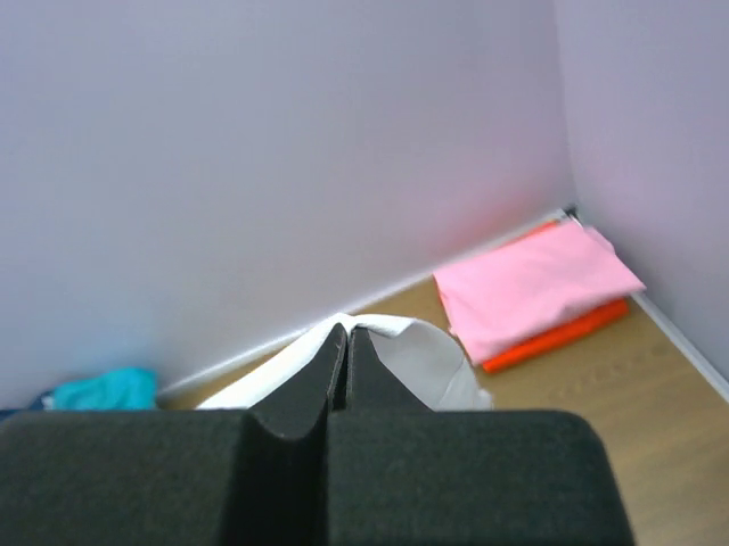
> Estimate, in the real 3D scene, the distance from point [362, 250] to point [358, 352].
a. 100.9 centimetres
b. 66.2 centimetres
b
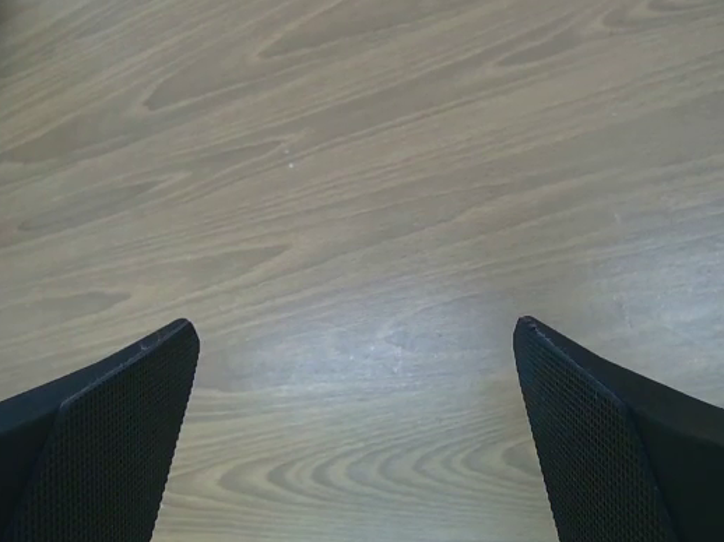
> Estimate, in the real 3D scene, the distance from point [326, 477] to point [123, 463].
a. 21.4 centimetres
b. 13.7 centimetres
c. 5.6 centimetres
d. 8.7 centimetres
a
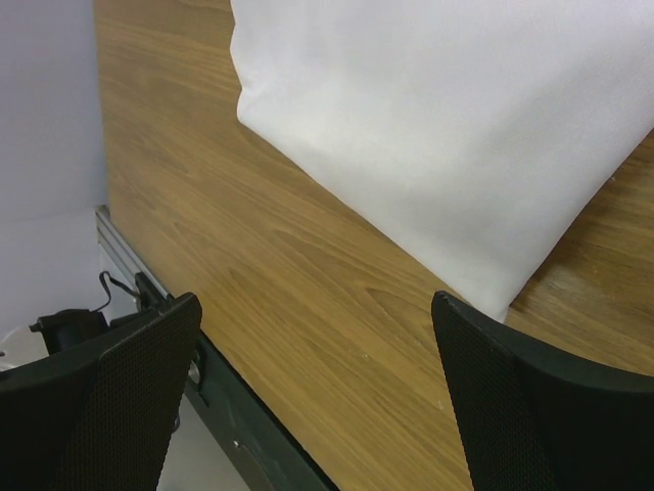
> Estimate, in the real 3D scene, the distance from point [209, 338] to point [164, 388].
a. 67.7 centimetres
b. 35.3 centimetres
b
